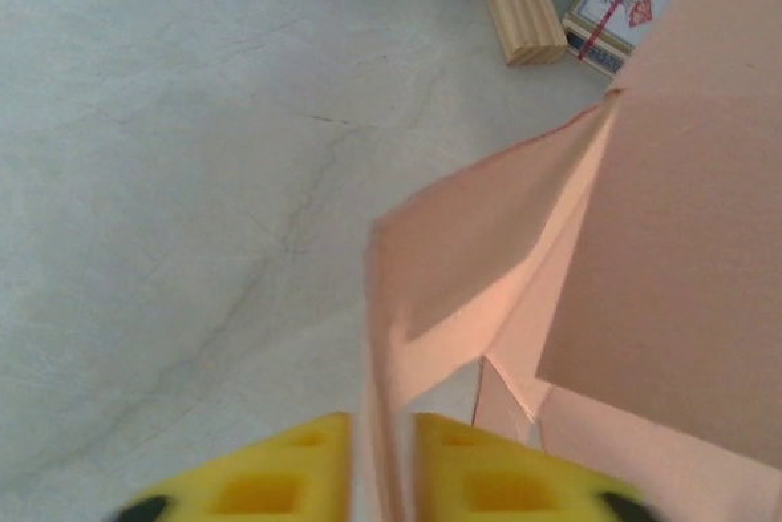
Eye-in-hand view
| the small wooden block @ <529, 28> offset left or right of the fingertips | Right: 7.7 cm. |
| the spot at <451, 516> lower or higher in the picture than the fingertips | Lower. |
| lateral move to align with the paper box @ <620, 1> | Right: 12.8 cm. |
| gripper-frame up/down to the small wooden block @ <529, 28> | Up: 5.6 cm. |
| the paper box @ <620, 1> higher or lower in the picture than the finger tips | Higher. |
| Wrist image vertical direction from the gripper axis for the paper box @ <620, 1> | Up. |
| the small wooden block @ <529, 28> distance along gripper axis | 22.0 cm. |
